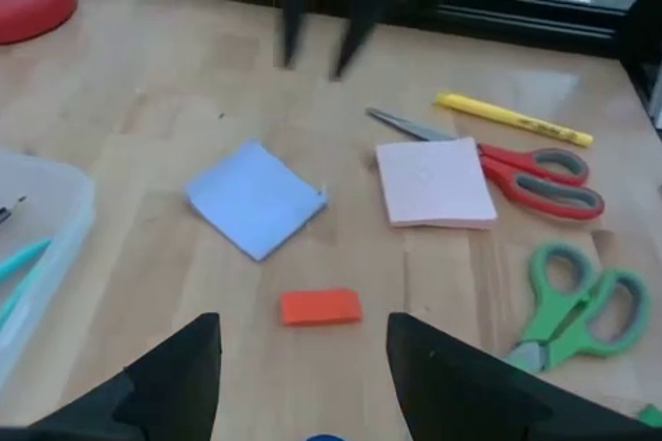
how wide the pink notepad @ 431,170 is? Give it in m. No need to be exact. Close to 0.08 m.
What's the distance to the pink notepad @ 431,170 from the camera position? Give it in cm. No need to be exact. 34 cm or so.
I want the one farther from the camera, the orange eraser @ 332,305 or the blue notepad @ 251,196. The blue notepad is more distant.
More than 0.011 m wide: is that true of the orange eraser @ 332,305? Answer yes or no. yes
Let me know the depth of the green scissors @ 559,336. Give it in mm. 275 mm.
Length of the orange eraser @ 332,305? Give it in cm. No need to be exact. My estimate is 5 cm.
